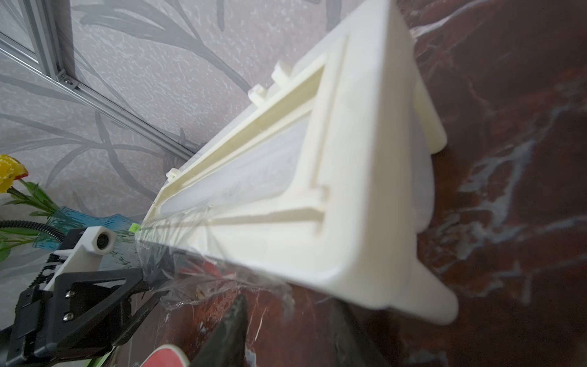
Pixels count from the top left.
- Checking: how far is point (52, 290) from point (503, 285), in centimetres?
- They're about 35.4 cm apart.
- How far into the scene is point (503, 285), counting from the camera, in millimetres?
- Approximately 72 mm.
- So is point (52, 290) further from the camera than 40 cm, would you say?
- no
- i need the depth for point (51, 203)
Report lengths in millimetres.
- It's about 405 mm away.
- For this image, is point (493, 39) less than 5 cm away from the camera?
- no
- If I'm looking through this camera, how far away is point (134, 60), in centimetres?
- It's 45.4 cm away.
